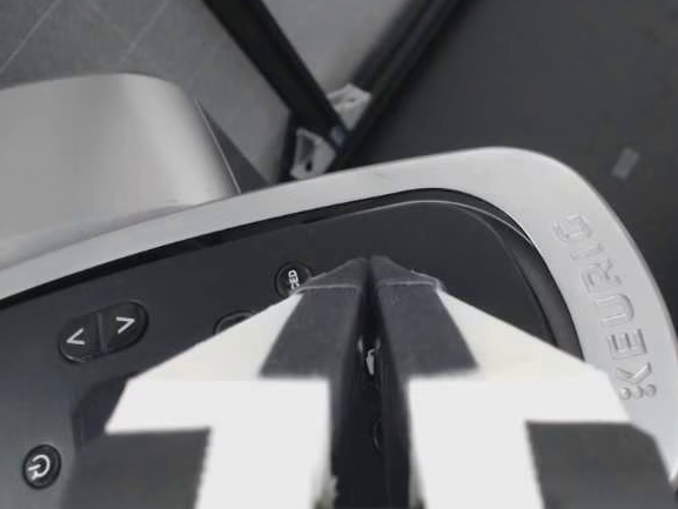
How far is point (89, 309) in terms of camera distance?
0.588 feet

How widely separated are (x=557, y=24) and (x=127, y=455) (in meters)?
0.500

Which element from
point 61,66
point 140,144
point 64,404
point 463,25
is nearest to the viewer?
point 64,404

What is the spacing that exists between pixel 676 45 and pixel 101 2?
34.9 cm

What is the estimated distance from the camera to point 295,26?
0.425 metres

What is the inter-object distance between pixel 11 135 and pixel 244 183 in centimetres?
6.9

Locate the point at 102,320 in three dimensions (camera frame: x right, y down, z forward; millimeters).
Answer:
(-55, 15, 178)

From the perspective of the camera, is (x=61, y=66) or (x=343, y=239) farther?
(x=61, y=66)

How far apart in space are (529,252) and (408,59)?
14.46 inches

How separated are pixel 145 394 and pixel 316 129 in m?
0.420

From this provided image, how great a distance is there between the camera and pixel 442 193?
17.8 centimetres

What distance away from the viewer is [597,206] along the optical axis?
17.3 centimetres

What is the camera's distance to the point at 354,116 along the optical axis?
0.493 m

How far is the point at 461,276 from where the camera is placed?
16.7 cm

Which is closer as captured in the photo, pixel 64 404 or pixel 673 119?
pixel 64 404

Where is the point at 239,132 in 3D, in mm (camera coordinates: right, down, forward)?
(-58, -71, 440)

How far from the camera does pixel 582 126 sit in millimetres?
473

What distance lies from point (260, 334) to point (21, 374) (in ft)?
0.383

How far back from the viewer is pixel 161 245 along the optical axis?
185 mm

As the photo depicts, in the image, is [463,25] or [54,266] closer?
[54,266]

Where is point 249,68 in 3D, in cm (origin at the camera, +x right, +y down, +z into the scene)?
(-4.9, -10.3, 41.6)

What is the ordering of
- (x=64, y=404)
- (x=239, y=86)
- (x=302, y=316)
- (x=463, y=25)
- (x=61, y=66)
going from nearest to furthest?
(x=302, y=316), (x=64, y=404), (x=61, y=66), (x=239, y=86), (x=463, y=25)

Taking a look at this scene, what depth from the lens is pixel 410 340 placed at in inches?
3.25
